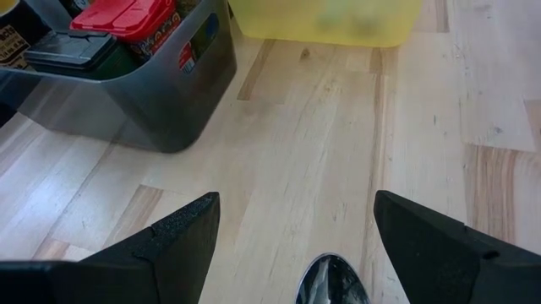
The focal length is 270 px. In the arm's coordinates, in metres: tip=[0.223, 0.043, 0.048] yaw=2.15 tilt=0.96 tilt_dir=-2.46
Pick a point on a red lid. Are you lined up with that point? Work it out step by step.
Red lid: at (122, 15)
Spot straight below the gripper: (306, 248)
Offset right in the picture ≈ -0.106 m
Offset up in the picture ≈ 0.129 m
Picture right, in the arm's axes = (cos(yaw), sin(yaw)) = (cos(2.15), sin(2.15)) = (-0.547, 0.837)
Picture up, in the arm's axes = (-sin(yaw), cos(yaw)) = (-0.837, -0.547)
Move = offset right × picture right + offset up × picture up = -0.106 × (-0.547, 0.837) + 0.129 × (-0.837, -0.547) = (-0.050, -0.159) m
New position = tip + move = (0.223, 0.043) + (-0.050, -0.159) = (0.173, -0.116) m
Length of the move = √((-0.050)² + (-0.159)²) = 0.167 m
Lined up (within 0.02 m)? 0.167 ≥ 0.02, so no
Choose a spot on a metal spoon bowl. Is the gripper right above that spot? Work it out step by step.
Metal spoon bowl: at (332, 279)
Spot straight below the gripper: (306, 248)
Offset right in the picture ≈ 0.012 m
Offset up in the picture ≈ -0.021 m
Picture right, in the arm's axes = (cos(yaw), sin(yaw)) = (cos(2.15), sin(2.15)) = (-0.547, 0.837)
Picture up, in the arm's axes = (-sin(yaw), cos(yaw)) = (-0.837, -0.547)
Move = offset right × picture right + offset up × picture up = 0.012 × (-0.547, 0.837) + (-0.021) × (-0.837, -0.547) = (0.011, 0.022) m
New position = tip + move = (0.223, 0.043) + (0.011, 0.022) = (0.234, 0.065) m
Length of the move = √(0.011² + 0.022²) = 0.025 m
Lined up (within 0.02 m)? 0.025 ≥ 0.02, so no
